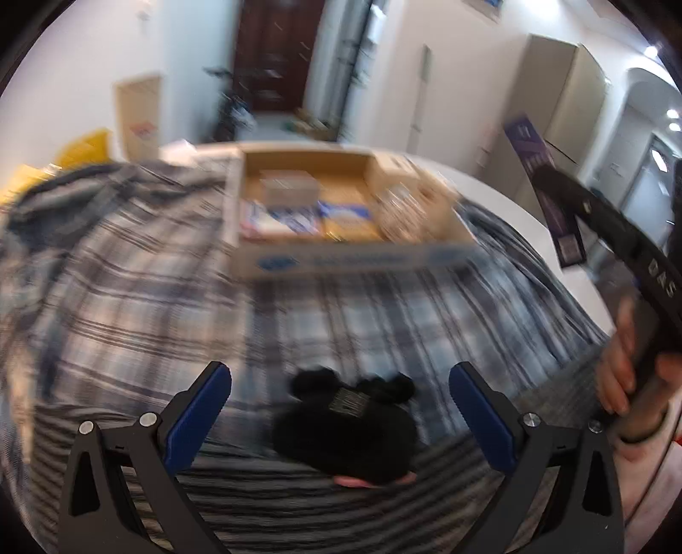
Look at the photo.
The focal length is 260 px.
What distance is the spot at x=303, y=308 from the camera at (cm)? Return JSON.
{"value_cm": 20.0}
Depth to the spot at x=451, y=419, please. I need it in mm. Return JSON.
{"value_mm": 158}
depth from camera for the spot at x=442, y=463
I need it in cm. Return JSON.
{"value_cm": 13.2}
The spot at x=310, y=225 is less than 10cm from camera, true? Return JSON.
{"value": false}
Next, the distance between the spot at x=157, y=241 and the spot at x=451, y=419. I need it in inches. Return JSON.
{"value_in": 11.9}
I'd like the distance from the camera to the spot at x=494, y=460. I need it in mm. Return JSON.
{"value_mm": 61}
